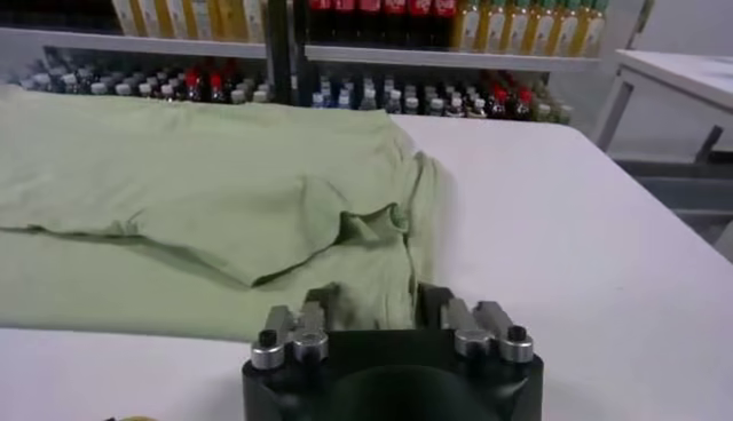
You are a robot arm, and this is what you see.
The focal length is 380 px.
Comparing how far point x=560, y=347 and point x=201, y=388 are from the camera, the nearer is point x=201, y=388.
The 3D distance between point x=340, y=37 and point x=528, y=295 comes to 106.8 centimeters.
Relative to the camera, point x=438, y=36 is deeper than point x=171, y=153 by 76.1 centimeters.
Between point x=528, y=295 and point x=340, y=37, the object deeper in the scene is point x=340, y=37.
The estimated distance from point x=667, y=130 to point x=560, y=347 is 229.0 centimeters.
The Euclidean distance from point x=201, y=388 to point x=438, y=36 measures 116.7 centimeters.
The range from the camera to point x=667, y=130 is 193.3 centimeters.
